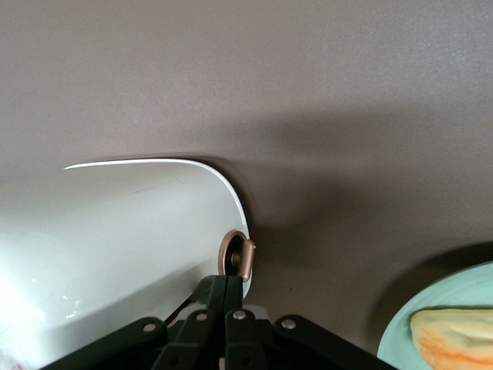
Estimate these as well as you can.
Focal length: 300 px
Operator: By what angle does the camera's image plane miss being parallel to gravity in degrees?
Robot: 61
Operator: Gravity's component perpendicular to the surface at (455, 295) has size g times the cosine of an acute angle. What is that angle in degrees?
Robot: 18
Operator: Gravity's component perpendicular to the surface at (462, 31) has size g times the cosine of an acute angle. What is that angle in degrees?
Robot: 0
